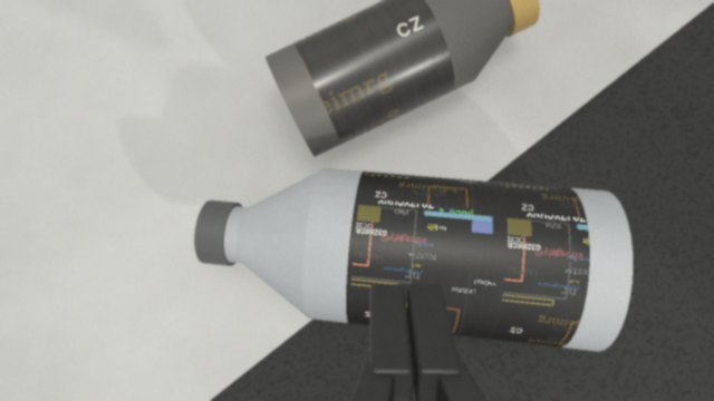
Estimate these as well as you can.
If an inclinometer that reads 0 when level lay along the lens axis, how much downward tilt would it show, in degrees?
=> 79°.
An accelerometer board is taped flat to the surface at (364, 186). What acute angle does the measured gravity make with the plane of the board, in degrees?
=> 48°.
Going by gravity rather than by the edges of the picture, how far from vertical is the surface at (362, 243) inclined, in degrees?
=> 87°.
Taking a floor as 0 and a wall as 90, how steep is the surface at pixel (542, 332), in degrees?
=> 56°.
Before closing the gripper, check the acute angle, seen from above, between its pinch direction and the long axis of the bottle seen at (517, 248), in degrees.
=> 6°.
